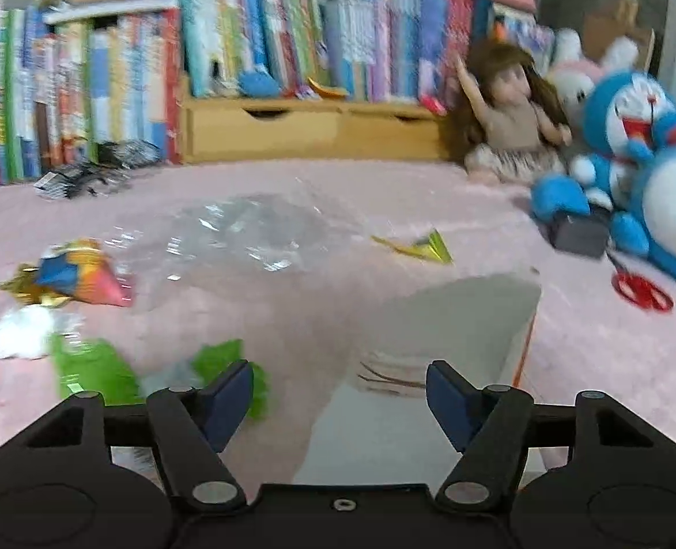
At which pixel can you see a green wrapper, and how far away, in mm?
[93, 368], 173 mm

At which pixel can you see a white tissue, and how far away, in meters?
(20, 330), 0.213 meters

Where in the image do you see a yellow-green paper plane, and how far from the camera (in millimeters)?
(427, 246), 388 millimeters

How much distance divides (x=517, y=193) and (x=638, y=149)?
19.9cm

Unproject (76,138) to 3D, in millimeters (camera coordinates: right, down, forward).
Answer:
(-392, -201, 538)

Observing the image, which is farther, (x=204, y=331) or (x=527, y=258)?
(x=527, y=258)

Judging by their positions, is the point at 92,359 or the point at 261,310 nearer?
the point at 92,359

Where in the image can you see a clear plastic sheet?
(243, 229)

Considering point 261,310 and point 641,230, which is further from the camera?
point 641,230

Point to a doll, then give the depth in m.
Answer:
[510,120], 0.615 m

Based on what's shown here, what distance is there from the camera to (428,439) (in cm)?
21.4

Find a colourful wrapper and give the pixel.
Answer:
[76, 279]

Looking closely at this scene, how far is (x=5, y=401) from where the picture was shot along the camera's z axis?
18.7 cm

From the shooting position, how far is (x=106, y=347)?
0.185 m

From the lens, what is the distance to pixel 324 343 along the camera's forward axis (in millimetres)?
274

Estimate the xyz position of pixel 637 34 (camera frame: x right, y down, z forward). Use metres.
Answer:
(0.510, -0.406, 0.518)

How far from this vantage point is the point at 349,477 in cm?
19.0

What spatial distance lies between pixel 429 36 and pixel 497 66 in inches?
5.95

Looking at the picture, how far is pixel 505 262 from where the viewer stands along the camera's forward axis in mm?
398

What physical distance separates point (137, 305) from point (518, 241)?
38.2cm

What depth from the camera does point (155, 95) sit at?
0.549 meters

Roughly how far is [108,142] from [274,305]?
45.8 cm

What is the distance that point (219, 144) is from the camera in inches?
23.45
